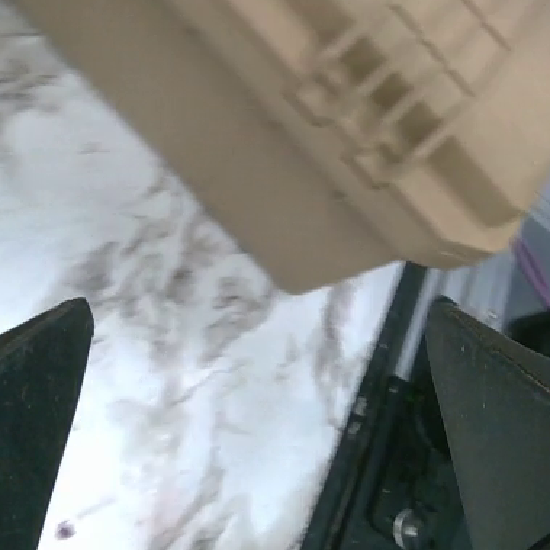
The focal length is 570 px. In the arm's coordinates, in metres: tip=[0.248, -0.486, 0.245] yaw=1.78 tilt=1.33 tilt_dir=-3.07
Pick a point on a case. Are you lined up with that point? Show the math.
Case: pixel (360, 68)
Where the gripper would land, going straight down: (82, 414)
Error right in the picture ≈ 0.057 m
Error up in the picture ≈ 0.122 m
Picture right, in the arm's axes = (cos(yaw), sin(yaw)) = (cos(1.78), sin(1.78)) = (-0.208, 0.978)
Picture up, in the arm's axes = (-sin(yaw), cos(yaw)) = (-0.978, -0.208)
Move = error right · picture right + error up · picture up = 0.057 · (-0.208, 0.978) + 0.122 · (-0.978, -0.208) = (-0.131, 0.030) m
Goal = tip + move = (0.248, -0.486) + (-0.131, 0.030) = (0.117, -0.456) m
Length of the move = √((-0.131)² + 0.030²) = 0.134 m
Lined up (within 0.02 m)? 0.134 ≥ 0.02, so no
